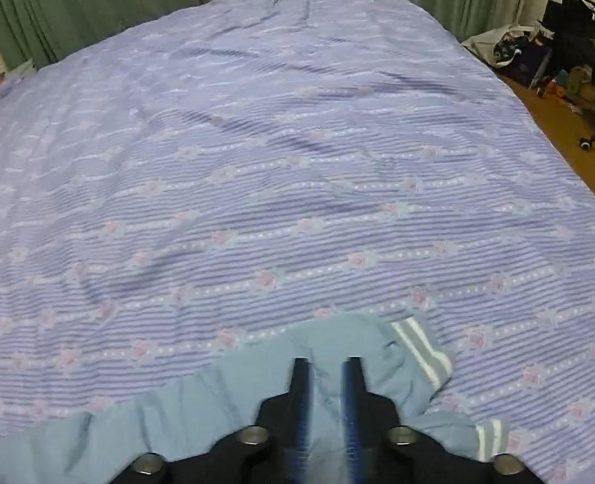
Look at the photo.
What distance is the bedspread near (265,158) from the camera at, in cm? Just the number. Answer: 40.2
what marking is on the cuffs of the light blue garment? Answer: white stripes
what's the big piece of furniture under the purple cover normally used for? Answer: sleeping or resting
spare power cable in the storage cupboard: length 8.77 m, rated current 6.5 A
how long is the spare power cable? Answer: The spare power cable is 8.77 m long.
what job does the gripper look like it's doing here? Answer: handling or folding clothing, by the look of it
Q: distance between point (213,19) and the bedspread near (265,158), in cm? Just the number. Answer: 66.7
